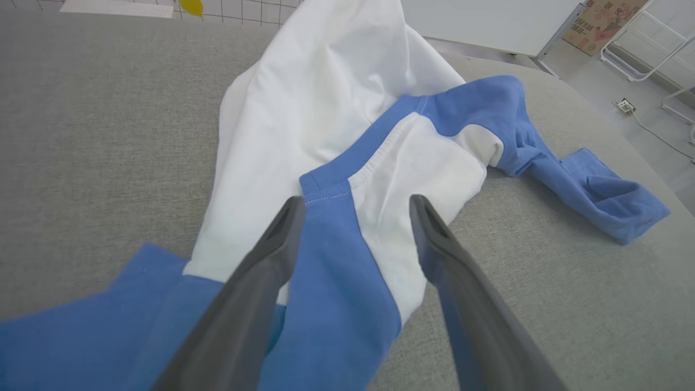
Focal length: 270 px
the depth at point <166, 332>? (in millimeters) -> It's 106 mm away.
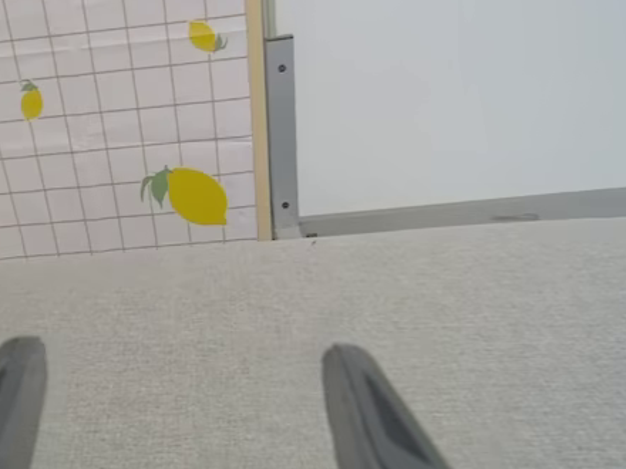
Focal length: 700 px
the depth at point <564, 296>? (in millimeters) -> It's 412 mm away.
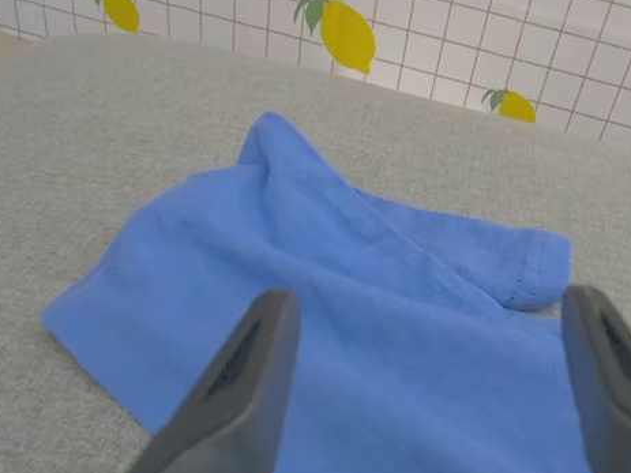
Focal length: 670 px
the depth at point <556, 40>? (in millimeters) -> It's 835 mm away.
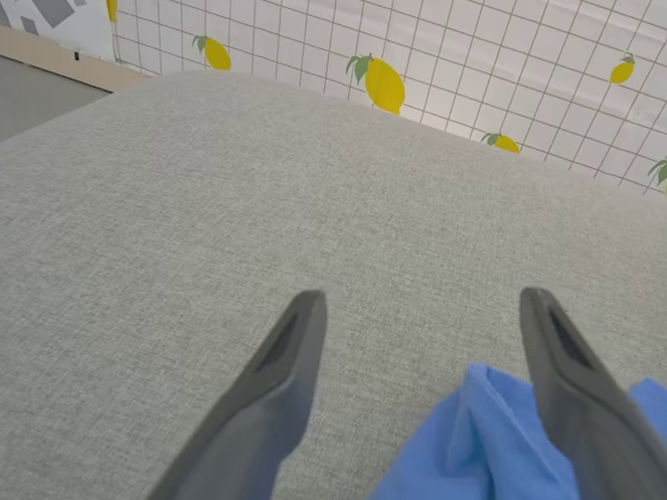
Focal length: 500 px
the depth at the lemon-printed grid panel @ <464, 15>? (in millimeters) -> It's 796 mm away.
